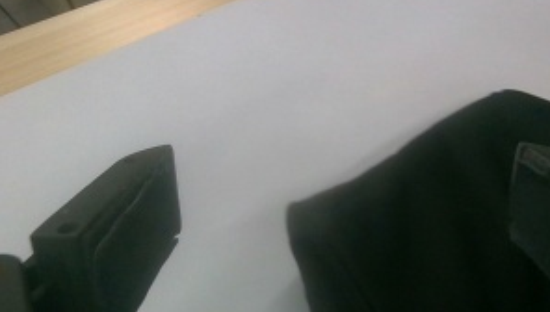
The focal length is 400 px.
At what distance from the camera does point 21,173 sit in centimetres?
21.2

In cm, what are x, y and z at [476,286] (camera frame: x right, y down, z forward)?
(8.1, 5.3, 15.9)

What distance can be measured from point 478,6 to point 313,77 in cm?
15.0

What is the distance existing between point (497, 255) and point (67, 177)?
20.4 cm

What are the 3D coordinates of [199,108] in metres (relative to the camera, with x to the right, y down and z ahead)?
(-0.043, -0.027, 0.235)

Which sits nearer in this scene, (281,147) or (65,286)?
(65,286)

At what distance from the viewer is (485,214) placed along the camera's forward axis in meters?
0.17

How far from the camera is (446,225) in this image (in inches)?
6.88

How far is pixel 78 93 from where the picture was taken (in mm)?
246

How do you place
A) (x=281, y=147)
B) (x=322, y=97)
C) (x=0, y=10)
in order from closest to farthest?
(x=281, y=147)
(x=322, y=97)
(x=0, y=10)

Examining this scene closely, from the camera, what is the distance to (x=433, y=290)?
159 millimetres

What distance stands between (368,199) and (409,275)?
37 mm

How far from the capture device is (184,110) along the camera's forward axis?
235 mm

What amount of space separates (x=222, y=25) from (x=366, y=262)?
0.20 metres

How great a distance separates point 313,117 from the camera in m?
0.23

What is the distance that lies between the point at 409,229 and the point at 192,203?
102 mm

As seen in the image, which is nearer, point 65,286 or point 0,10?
point 65,286

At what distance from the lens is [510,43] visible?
0.26m

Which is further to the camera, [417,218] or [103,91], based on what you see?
[103,91]

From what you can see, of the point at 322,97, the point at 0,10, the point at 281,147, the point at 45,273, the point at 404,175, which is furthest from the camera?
the point at 0,10

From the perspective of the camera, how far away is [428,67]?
250 mm

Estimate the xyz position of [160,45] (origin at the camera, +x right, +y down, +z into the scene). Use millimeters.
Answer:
(-76, -74, 271)

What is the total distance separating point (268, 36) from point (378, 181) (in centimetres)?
13.7
